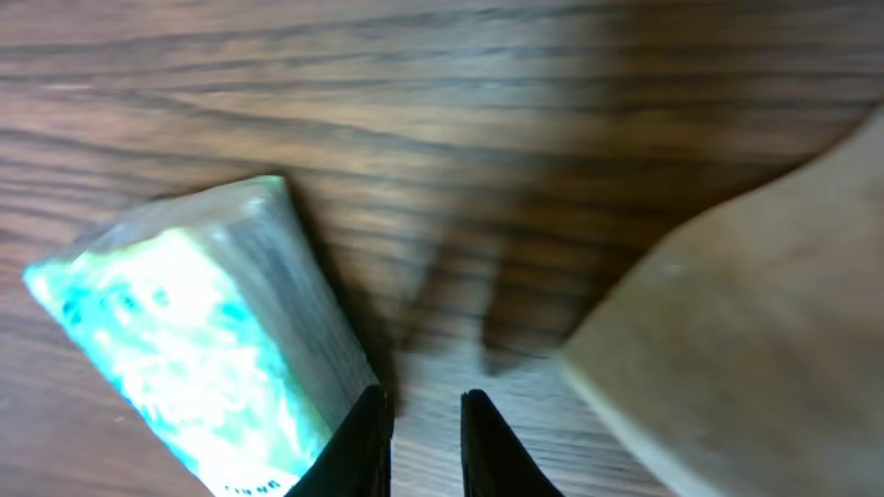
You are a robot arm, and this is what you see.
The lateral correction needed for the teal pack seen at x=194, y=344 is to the left.
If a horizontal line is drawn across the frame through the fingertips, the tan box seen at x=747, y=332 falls above it.
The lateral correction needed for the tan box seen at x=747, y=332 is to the right.
